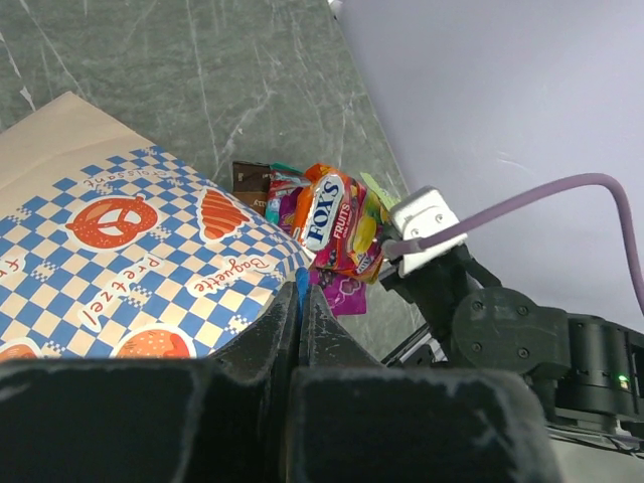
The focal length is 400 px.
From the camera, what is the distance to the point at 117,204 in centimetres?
27.1

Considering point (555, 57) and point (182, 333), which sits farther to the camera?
point (555, 57)

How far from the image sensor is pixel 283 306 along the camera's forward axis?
0.12 metres

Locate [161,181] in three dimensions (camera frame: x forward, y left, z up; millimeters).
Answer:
(304, 123, 48)

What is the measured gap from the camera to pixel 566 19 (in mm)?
594

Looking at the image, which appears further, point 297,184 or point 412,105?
point 412,105

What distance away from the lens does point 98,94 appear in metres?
0.50

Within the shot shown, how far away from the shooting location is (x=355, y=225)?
0.51m

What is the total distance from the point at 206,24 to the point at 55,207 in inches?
19.47

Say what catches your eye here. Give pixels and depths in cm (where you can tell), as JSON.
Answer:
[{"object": "blue cord handle", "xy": [300, 284]}, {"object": "chequered bag", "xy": [121, 242], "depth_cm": 24.7}]

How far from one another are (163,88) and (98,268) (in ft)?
1.36

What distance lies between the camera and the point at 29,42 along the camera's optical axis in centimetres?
46.7

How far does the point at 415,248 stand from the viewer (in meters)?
0.28

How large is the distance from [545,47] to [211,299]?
26.56 inches

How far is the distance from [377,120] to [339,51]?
16.0cm

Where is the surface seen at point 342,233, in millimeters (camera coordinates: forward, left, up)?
(491, -27, 13)

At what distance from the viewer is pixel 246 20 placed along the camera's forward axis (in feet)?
2.23
